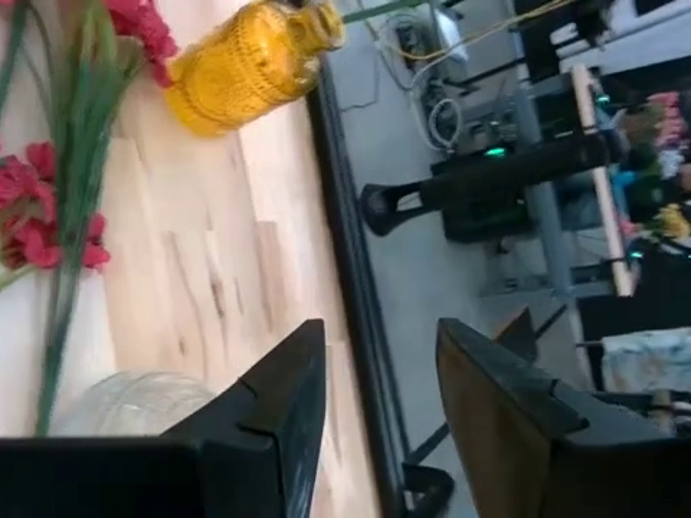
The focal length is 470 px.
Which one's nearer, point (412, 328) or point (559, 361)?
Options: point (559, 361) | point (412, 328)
point (412, 328)
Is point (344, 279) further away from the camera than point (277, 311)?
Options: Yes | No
Yes
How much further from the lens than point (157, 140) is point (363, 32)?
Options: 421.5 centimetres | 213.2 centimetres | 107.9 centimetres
213.2 centimetres
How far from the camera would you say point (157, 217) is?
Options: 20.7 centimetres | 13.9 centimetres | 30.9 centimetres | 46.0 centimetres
30.9 centimetres
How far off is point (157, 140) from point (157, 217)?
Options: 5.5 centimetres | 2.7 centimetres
5.5 centimetres
